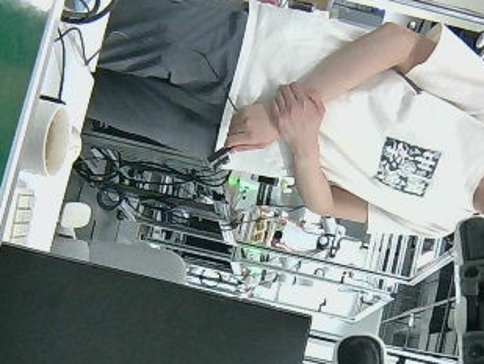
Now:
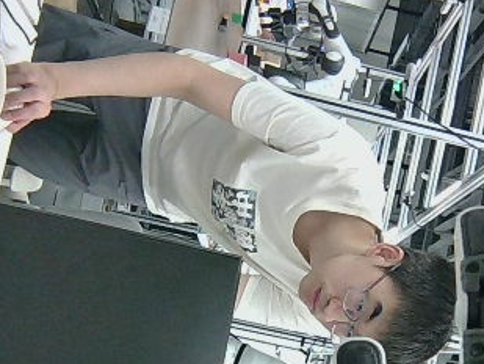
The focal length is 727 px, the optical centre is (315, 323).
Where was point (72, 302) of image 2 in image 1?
[144, 357]
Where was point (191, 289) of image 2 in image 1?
[261, 346]
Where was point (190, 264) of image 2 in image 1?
[260, 321]
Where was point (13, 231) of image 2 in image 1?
[88, 288]
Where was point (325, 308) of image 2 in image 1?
hidden
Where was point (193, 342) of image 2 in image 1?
out of view
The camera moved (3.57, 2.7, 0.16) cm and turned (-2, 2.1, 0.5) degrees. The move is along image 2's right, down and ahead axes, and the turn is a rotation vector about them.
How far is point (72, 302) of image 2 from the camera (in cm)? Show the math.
Same point in image 1: (144, 357)
Lens distortion: small
With the camera's turn undone = (144, 357) rotated by (2, -2.1, -0.5) degrees = (116, 333)
Shift in x = 116 - 72 = 44 px
Pixels from centre = 116 - 315 = -199 px
Depth = (focal length × move right - pixels from centre × move ahead) / shift = (727 × 3.57 - (-199) × 0.16) / 44 = (2595.39 - (-31.84)) / 44 = 2627.23 / 44 = 59.7 cm
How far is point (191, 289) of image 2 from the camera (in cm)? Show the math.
Same point in image 1: (261, 346)
Lens distortion: small
With the camera's turn undone = (261, 346) rotated by (2, -2.1, -0.5) degrees = (234, 321)
Shift in x = 234 - 191 = 43 px
Pixels from centre = 234 - 315 = -81 px
Depth = (focal length × move right - pixels from centre × move ahead) / shift = (727 × 3.57 - (-81) × 0.16) / 43 = (2595.39 - (-12.96)) / 43 = 2608.35 / 43 = 60.7 cm
